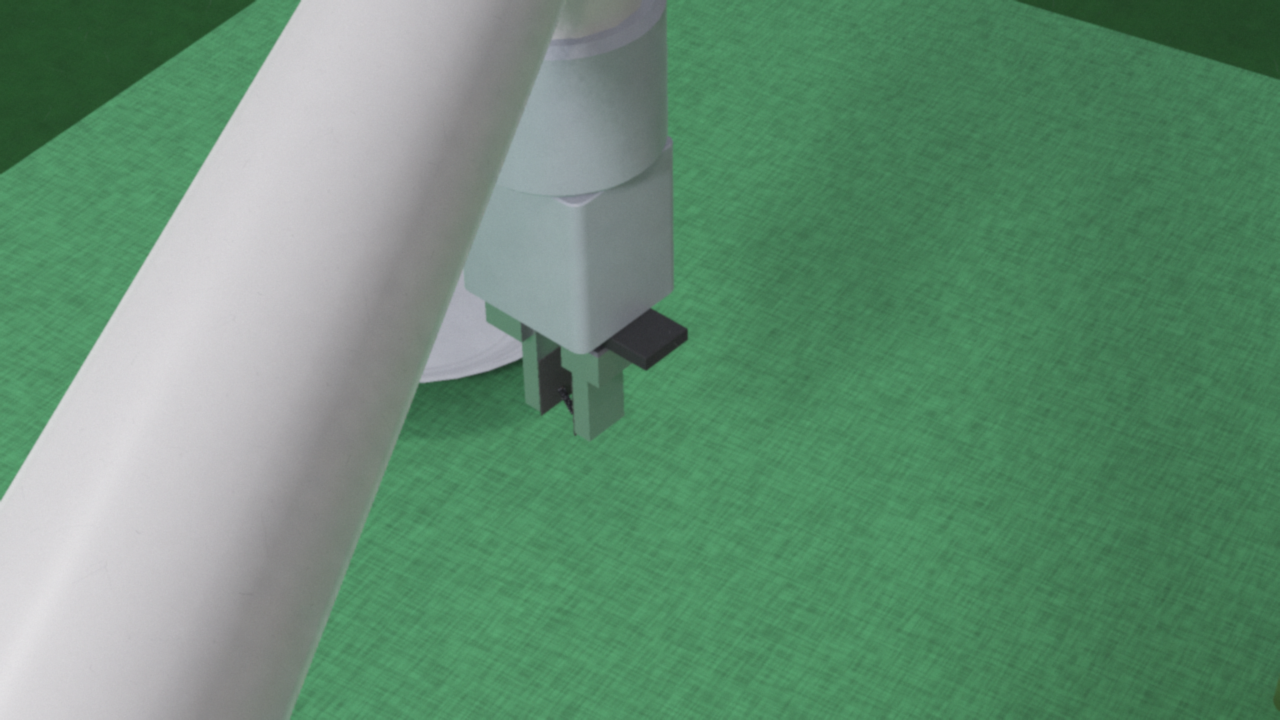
Tell me the distance from the viewpoint to point x=958, y=681. Use centimetres. Just the number.
Answer: 96.5
how far apart point x=375, y=342 and point x=330, y=245
Use centimetres. Just the number.
Answer: 2.1
How far into the scene is point x=330, y=245, counting from the camera? Use centimetres. Just the number.
Answer: 43.2
